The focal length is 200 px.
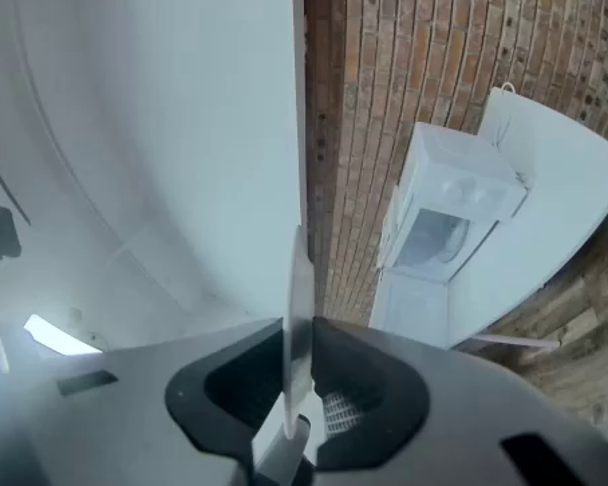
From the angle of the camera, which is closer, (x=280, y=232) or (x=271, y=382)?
(x=271, y=382)

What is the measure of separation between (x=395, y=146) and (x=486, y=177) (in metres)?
0.491

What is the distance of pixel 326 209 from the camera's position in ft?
3.699

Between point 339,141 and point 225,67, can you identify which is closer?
point 225,67

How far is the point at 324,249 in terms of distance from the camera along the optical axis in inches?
55.43

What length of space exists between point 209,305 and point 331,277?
98.86 inches

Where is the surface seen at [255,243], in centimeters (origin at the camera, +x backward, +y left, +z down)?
(-136.5, 33.4, 0.3)

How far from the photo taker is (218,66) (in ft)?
1.851

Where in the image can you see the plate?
(296,283)

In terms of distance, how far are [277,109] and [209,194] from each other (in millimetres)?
726

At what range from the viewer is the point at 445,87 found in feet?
1.621

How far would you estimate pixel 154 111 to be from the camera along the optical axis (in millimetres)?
796

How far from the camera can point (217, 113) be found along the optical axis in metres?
0.720

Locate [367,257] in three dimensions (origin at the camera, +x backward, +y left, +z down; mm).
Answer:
(-1300, -417, 101)

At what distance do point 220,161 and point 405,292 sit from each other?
3.268 ft

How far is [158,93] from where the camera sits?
27.55 inches

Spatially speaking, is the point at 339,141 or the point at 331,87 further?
the point at 339,141

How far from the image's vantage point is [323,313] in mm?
2277
